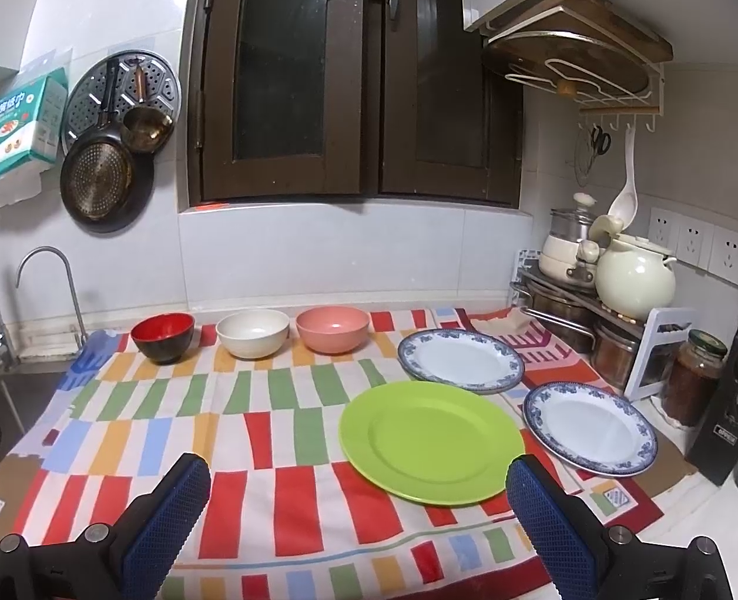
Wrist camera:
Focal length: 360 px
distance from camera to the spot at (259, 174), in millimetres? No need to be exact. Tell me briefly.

669 millimeters or so.

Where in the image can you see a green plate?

(432, 441)

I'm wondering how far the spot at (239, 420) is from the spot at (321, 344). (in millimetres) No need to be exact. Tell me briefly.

Just about 199 millimeters.

